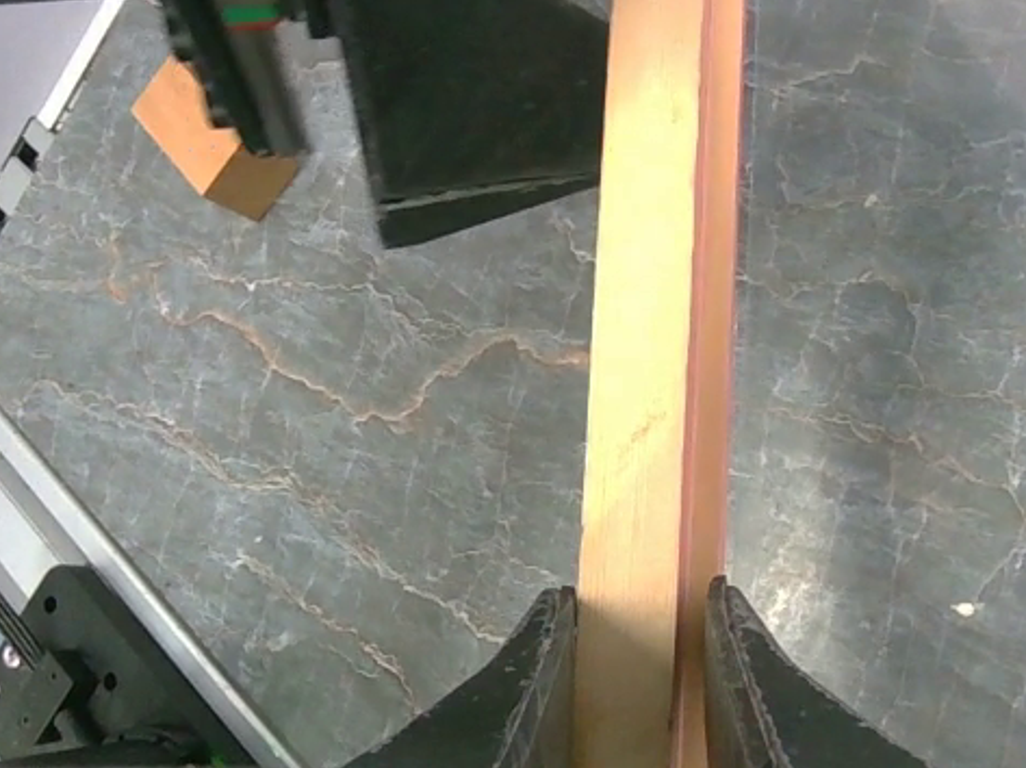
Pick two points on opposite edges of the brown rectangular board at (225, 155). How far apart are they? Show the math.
Physical size ≈ 5.6 cm
Edges: (145, 88), (276, 199)
Apparent size = √((276 − 145)² + (199 − 88)²) = 172 px
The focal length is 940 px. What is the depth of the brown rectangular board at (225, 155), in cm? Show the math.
Depth = focal length × physical size ÷ apparent size = 940 × 5.6 ÷ 172 = 30.6 cm
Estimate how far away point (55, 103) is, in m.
0.381
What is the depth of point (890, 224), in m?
0.240
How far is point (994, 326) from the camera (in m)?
0.228
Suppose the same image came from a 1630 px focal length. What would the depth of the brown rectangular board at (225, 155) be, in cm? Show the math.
Depth = focal length × physical size ÷ apparent size = 1630 × 5.6 ÷ 172 = 53.1 cm
